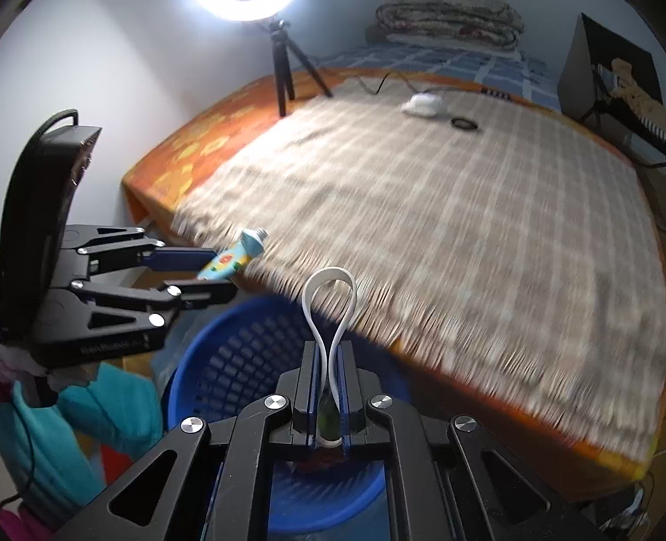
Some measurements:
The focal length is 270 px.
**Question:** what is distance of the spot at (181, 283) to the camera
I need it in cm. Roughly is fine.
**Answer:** That's 15 cm.

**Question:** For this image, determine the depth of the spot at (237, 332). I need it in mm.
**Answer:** It's about 306 mm away.

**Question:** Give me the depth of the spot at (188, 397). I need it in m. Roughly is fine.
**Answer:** It's about 0.26 m away.

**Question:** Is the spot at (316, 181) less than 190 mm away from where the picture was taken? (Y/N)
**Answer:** N

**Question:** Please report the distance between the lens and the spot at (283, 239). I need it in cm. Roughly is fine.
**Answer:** 26 cm from the camera.

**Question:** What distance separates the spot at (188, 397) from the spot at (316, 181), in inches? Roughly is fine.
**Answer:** Around 11 in.

